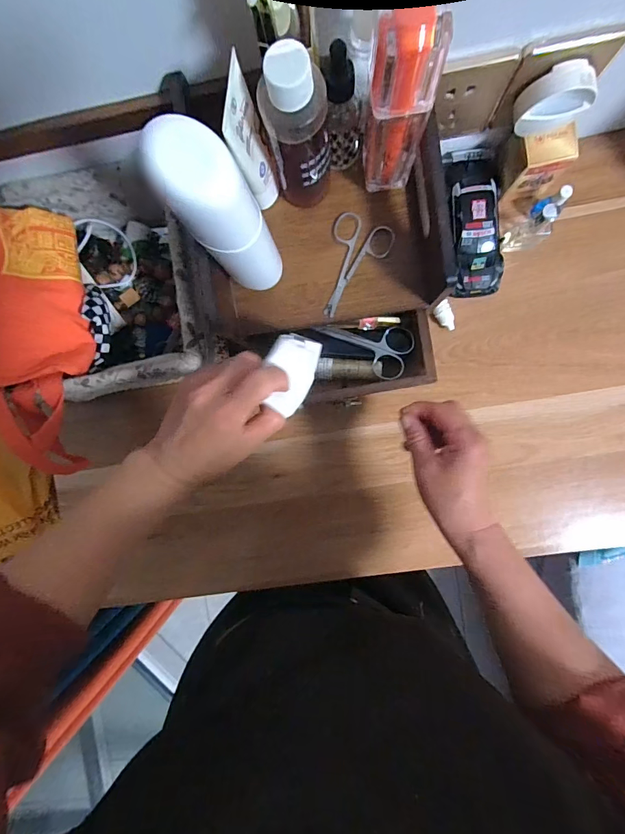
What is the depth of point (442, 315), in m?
0.461
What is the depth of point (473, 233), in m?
0.439
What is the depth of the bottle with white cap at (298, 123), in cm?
27.5
